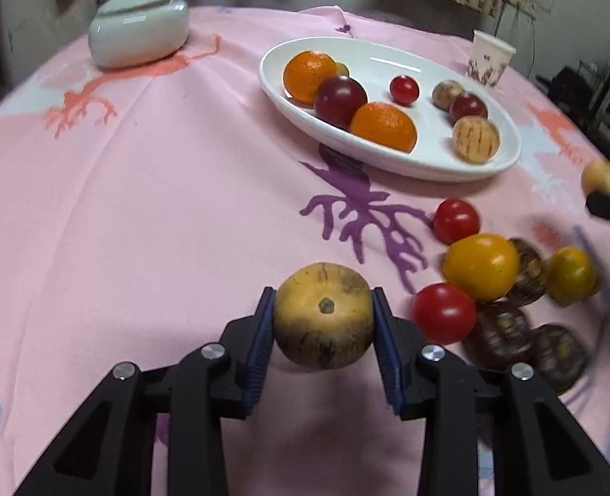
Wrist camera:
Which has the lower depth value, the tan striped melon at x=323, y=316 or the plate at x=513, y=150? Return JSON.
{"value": "tan striped melon"}
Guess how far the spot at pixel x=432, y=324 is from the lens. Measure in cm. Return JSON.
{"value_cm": 12.5}
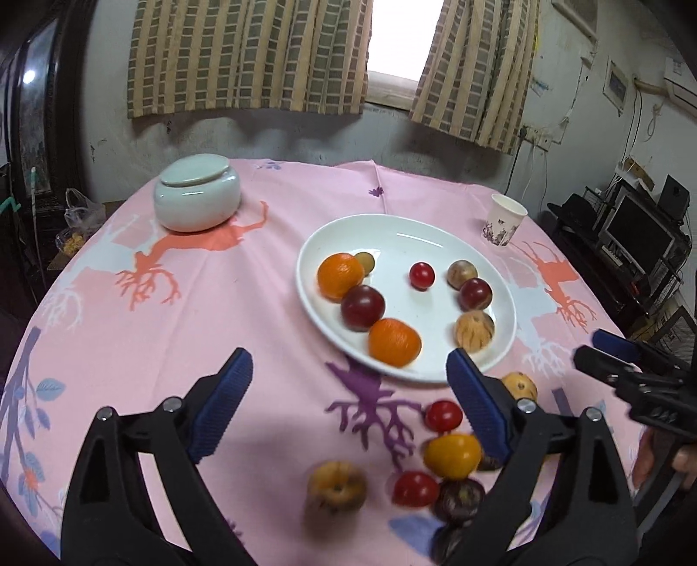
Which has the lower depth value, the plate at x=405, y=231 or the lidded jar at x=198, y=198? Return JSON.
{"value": "lidded jar"}
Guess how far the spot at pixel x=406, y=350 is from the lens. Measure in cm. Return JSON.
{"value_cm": 20.4}
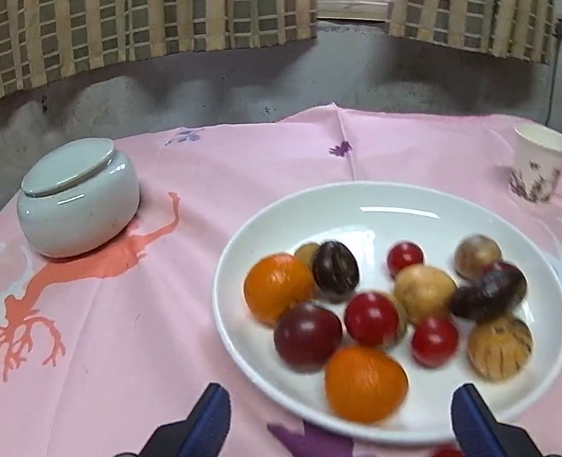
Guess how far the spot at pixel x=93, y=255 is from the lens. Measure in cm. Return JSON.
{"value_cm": 35.1}
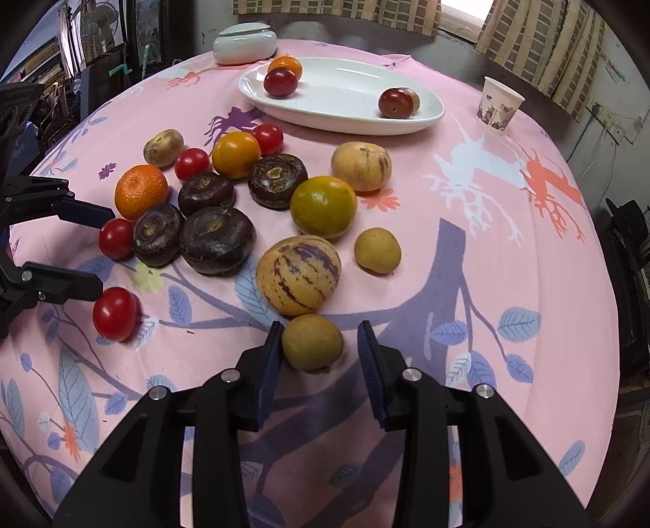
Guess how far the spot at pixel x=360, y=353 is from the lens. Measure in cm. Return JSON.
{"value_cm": 11.2}
